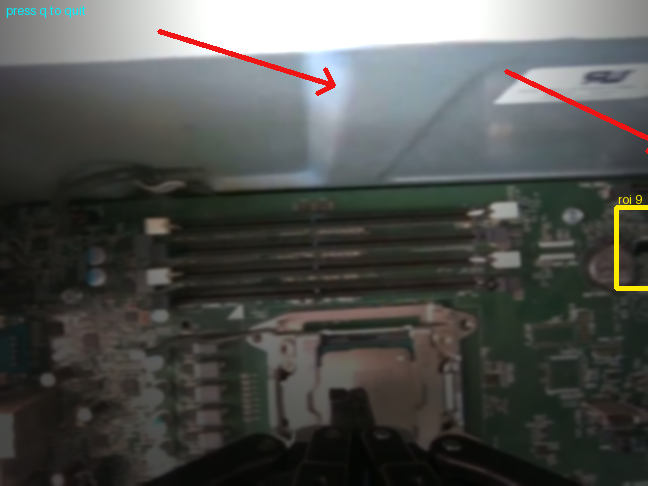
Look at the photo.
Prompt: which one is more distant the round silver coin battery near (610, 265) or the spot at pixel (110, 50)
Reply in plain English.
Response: The round silver coin battery near (610, 265), it's more distant.

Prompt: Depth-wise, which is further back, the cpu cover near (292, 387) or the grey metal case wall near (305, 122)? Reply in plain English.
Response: My answer is the cpu cover.

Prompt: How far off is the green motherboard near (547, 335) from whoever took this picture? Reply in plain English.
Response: Close to 0.183 m.

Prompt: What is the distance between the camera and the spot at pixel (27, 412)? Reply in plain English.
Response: The camera is 0.158 m from the spot at pixel (27, 412).

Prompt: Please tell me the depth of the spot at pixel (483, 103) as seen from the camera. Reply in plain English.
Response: Depth: 0.083 m.

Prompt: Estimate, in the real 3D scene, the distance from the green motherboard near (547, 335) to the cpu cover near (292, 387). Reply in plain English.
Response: The distance is about 0.119 m.

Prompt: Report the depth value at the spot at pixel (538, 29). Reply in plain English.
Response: It's 0.056 m away.

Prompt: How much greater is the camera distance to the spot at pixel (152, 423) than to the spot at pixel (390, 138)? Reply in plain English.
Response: The gap is 0.063 m.

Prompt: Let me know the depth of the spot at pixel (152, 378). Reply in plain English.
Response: Roughly 0.177 m.

